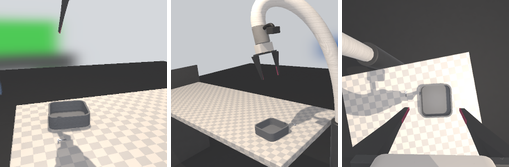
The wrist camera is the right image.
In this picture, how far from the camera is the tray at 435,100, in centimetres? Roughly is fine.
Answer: 41
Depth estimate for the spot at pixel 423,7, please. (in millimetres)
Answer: 1156
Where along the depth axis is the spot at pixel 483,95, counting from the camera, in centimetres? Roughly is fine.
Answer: 106
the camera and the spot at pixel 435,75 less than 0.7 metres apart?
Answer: Yep.
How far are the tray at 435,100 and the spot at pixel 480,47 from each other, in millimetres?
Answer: 951
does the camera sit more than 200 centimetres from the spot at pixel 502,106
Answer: Nope.
